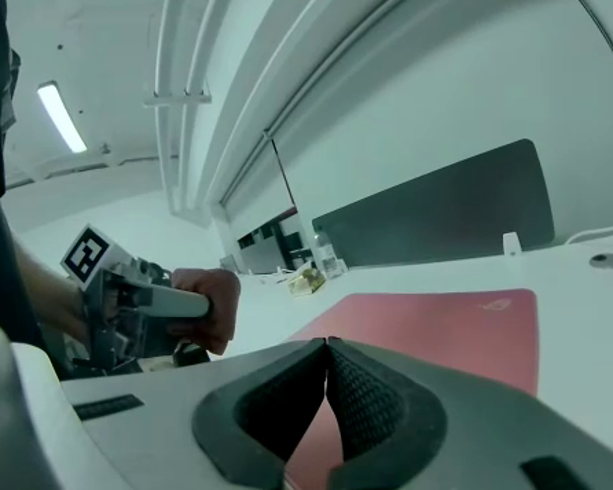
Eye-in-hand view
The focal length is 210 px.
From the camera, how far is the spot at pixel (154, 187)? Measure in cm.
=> 318.4 centimeters.
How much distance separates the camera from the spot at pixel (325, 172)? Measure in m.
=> 1.144 meters.
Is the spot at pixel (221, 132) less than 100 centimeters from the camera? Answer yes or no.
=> No.
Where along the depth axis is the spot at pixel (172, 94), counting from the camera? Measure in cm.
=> 99.8 centimeters.
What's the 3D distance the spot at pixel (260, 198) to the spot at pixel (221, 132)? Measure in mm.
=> 678 millimeters.
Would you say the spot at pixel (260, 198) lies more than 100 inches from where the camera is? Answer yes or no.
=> No.
